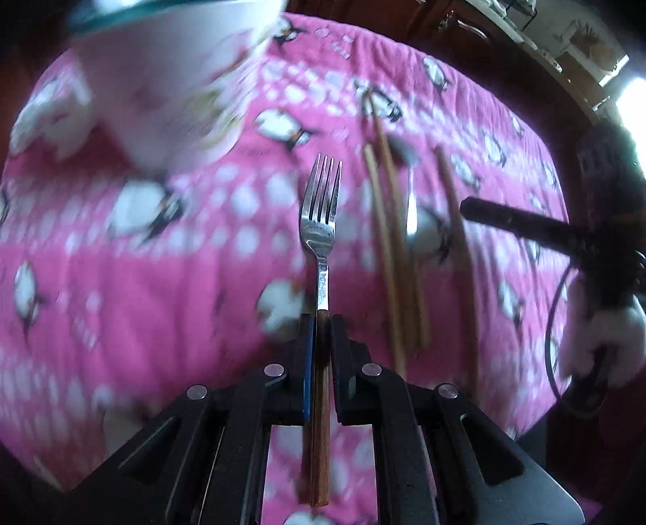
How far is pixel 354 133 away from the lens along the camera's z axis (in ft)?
0.607

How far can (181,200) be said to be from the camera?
0.417ft

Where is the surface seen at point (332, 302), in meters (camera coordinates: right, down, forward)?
(0.007, 0.020, 0.134)

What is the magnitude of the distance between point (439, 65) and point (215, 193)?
0.311 m

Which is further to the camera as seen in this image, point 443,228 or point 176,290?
point 443,228

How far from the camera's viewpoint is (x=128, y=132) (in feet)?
0.286

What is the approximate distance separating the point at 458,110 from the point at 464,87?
47 millimetres

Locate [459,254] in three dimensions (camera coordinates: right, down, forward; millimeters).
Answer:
(111, -8, 175)

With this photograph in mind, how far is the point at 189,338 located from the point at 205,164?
106 millimetres

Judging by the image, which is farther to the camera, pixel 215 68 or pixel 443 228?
pixel 443 228

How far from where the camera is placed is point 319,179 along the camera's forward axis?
0.513ft

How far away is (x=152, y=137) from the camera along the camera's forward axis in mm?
95

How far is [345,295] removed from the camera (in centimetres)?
13.8

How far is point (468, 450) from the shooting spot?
42mm

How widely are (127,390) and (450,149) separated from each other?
0.337m

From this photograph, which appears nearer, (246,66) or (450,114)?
(246,66)

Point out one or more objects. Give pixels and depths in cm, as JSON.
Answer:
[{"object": "silver fork", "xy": [321, 213], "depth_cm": 14.8}]

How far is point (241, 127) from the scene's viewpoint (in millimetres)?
150
